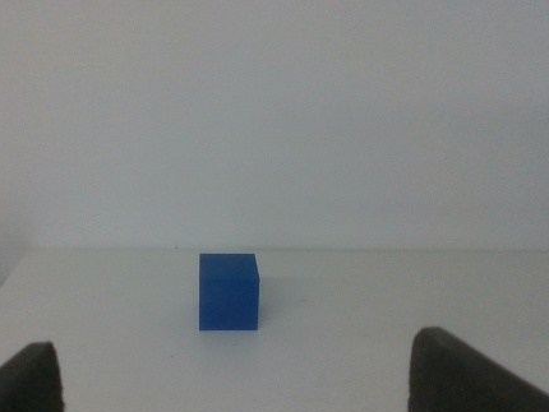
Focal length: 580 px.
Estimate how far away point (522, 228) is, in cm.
64.2
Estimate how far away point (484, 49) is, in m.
0.568
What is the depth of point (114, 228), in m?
0.646
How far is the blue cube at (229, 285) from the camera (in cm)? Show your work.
Actual span ≈ 6.8 cm
Edges: (229, 254), (229, 329)
Span in the image = 329 - 254 = 75 px
Depth = focal length * actual span / span in the image = 580 * 6.8 / 75 = 52.6 cm
